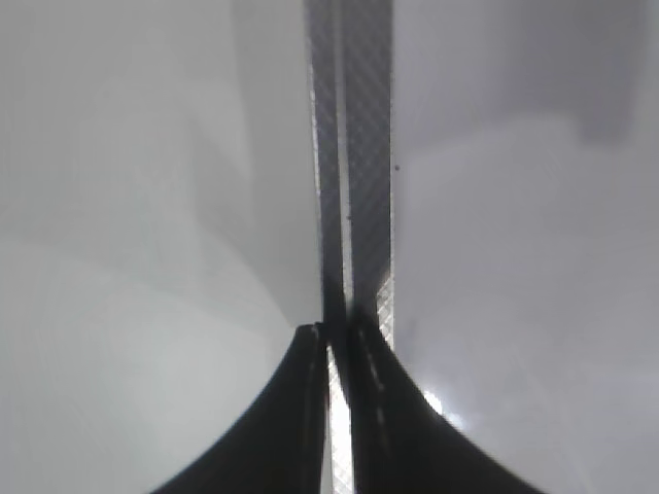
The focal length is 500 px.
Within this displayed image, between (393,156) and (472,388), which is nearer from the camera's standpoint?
(393,156)

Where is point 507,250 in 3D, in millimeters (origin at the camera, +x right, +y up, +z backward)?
(39, -4, -112)

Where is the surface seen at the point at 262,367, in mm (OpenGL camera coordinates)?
(-16, -33, -123)

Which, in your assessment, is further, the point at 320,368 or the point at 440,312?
the point at 440,312

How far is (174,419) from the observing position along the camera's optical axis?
0.128 m

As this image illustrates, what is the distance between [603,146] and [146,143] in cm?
9.3

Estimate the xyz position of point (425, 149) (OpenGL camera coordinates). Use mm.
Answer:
(20, 17, -104)

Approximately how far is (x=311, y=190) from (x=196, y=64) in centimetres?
3.4

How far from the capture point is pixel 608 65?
0.099m

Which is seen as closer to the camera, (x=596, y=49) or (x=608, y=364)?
(x=596, y=49)

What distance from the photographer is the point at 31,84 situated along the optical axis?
101 mm

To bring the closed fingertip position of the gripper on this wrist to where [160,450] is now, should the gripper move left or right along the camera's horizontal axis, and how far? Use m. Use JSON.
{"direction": "left", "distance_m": 0.046}

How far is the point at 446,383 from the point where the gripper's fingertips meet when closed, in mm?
26

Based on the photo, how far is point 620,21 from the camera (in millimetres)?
96

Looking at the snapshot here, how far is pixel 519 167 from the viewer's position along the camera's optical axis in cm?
10.5

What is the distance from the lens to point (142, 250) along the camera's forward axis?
0.112 meters

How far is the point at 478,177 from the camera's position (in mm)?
106

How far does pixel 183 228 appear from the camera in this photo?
0.363 feet

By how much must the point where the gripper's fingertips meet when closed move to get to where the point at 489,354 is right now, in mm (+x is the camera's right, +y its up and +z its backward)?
(35, 6, -1)

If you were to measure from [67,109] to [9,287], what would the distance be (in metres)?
0.044

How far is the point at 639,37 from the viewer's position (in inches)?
3.82

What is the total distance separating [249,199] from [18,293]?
58 mm

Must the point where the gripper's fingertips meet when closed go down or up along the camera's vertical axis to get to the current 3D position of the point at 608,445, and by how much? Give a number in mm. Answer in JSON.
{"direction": "down", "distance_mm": 19}

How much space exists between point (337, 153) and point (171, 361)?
6.5 cm
